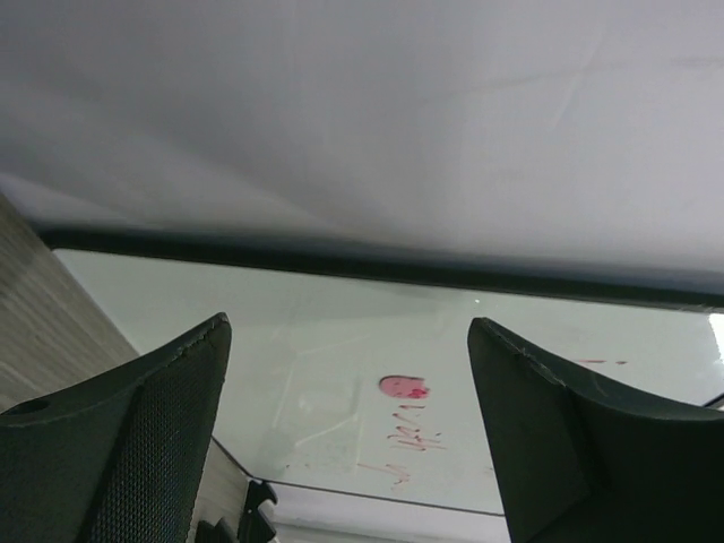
**Could you tell me how far apart point (355, 156) and point (199, 96) really are, in inches? Leave out the unit.**
1.7

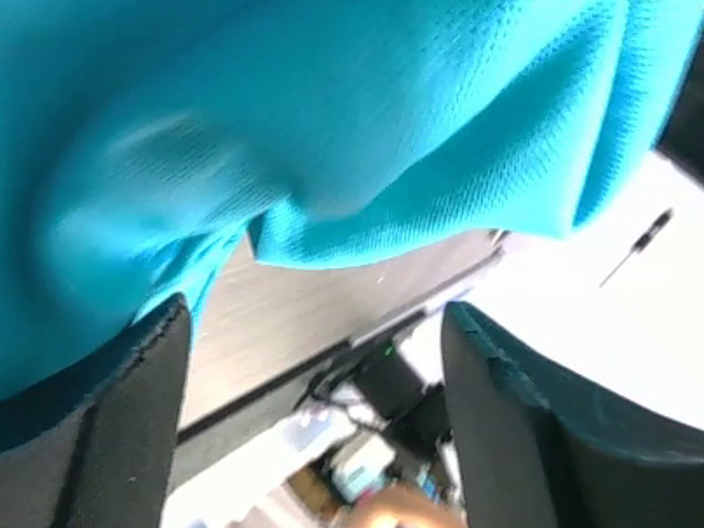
**Could you tell me how far apart point (93, 152) and point (678, 399) really are, in inches? Leave out the unit.**
35.3

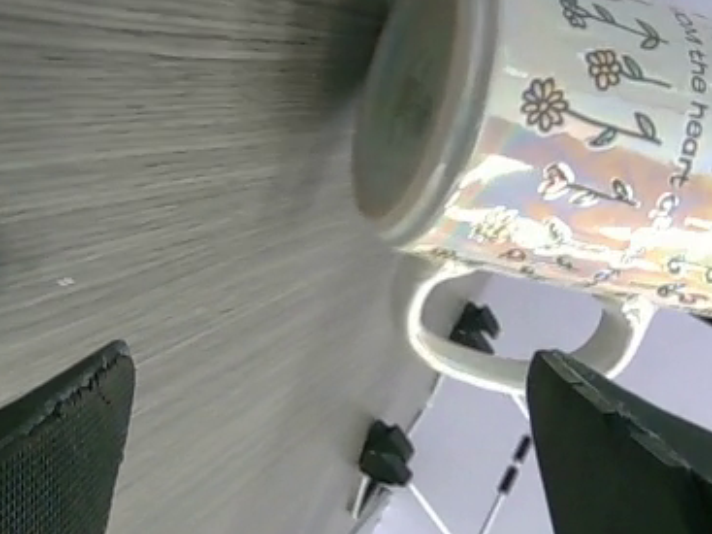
**Could you tell me how far apart point (111, 422) and point (8, 121) really are, in inches? Leave out the unit.**
2.2

